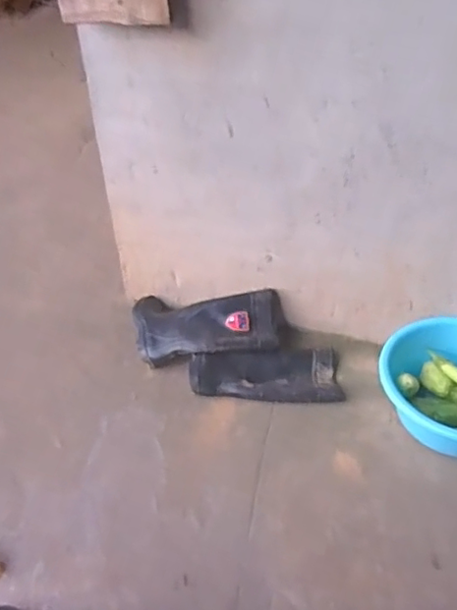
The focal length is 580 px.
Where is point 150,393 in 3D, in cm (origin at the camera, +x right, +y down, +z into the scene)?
(-19.1, 21.8, 141.9)

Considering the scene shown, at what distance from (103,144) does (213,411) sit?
662mm

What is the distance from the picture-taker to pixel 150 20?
43.43 inches

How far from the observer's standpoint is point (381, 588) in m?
1.045

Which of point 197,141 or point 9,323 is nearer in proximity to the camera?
point 197,141

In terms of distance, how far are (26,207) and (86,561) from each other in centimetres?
134.4

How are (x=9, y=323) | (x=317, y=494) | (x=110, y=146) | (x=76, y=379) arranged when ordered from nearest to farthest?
1. (x=317, y=494)
2. (x=110, y=146)
3. (x=76, y=379)
4. (x=9, y=323)

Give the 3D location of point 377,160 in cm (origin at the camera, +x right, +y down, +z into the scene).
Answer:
(30.5, -29.5, 122.1)

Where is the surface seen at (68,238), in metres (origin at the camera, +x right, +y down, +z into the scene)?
(-0.532, -0.220, 1.928)

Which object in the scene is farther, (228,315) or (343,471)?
(228,315)

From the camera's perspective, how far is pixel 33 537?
3.650 feet

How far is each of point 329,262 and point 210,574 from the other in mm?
744

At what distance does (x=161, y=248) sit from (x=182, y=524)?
687 millimetres

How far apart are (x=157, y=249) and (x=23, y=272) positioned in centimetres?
55.1

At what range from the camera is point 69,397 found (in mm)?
1405

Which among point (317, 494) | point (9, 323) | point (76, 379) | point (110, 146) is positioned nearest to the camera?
point (317, 494)

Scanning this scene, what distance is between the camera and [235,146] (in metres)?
1.285

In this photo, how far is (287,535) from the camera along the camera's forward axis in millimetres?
1134

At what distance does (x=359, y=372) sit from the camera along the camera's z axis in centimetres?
146.4

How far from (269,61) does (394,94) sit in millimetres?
248

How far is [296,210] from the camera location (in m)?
1.349

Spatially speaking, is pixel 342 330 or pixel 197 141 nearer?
pixel 197 141

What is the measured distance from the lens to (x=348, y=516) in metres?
1.163
